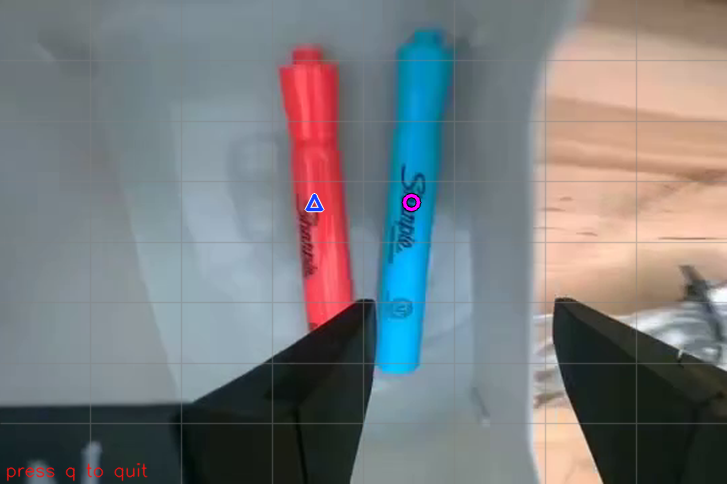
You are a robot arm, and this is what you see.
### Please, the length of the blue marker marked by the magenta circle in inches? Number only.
4.6

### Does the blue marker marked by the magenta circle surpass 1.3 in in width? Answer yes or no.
No.

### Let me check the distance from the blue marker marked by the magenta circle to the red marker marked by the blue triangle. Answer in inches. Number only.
1.3

